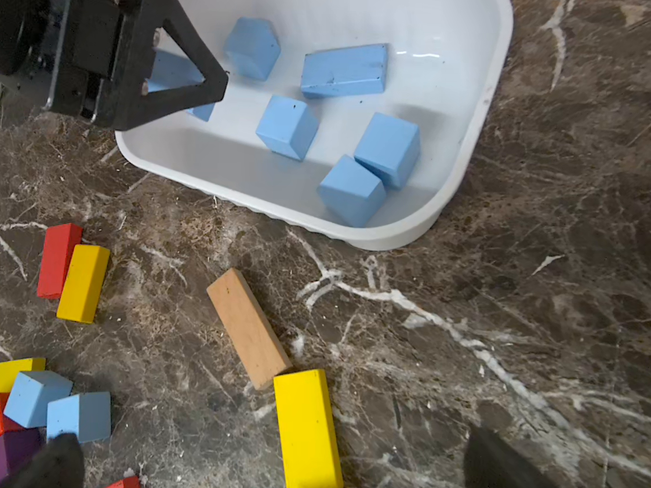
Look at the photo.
My fingers vs the purple cube at (x=13, y=448): how far apart, left to right?
A) right by 0.194 metres B) left by 0.194 metres
B
does the gripper need to shift left to line up with the yellow block at (x=311, y=458)
A) No B) Yes
A
Forward distance along the gripper's axis, fingertips to the yellow block at (x=311, y=458)?
A) 0.081 metres B) 0.136 metres C) 0.228 metres
A
Tell me whether the yellow block at (x=311, y=458) is above or below the gripper axis in the wrist view, and how far.
A) down by 0.118 metres B) up by 0.118 metres
A
What's the approach distance from the fingertips to the purple cube at (x=13, y=448)?
A) 0.409 metres B) 0.128 metres C) 0.229 metres D) 0.731 metres
B
